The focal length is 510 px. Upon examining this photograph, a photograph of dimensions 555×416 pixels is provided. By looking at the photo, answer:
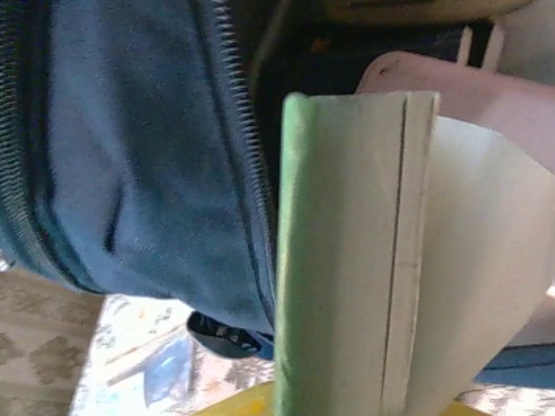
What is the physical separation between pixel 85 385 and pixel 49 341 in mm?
104

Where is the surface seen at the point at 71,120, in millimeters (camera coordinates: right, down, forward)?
(-60, -26, 156)

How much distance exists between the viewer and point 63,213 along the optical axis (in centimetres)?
16.7

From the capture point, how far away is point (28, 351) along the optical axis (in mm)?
753

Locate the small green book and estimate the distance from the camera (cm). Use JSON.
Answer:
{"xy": [341, 290], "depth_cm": 5.2}

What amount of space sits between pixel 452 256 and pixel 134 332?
0.637 metres

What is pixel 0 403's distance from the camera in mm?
728

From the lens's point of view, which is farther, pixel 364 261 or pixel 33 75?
pixel 33 75

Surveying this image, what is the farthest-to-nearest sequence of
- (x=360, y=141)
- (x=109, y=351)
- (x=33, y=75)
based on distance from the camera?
1. (x=109, y=351)
2. (x=33, y=75)
3. (x=360, y=141)

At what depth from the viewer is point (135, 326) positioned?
0.661 metres

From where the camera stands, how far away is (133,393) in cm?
60.7

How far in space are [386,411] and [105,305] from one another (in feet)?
2.481

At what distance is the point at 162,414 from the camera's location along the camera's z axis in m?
0.546

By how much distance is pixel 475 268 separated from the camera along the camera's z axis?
0.243 ft

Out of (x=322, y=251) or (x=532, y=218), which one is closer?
(x=322, y=251)

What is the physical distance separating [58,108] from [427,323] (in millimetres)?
129

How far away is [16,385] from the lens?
0.741 m

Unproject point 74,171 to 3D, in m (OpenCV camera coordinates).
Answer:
(-0.061, -0.011, 0.161)
